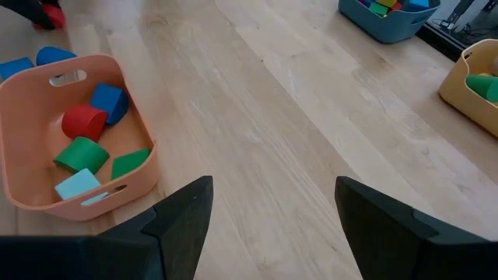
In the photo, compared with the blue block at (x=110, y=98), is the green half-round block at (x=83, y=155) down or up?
Down
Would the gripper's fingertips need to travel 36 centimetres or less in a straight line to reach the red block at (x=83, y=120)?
Yep
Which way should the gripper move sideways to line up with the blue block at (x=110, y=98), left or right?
Left
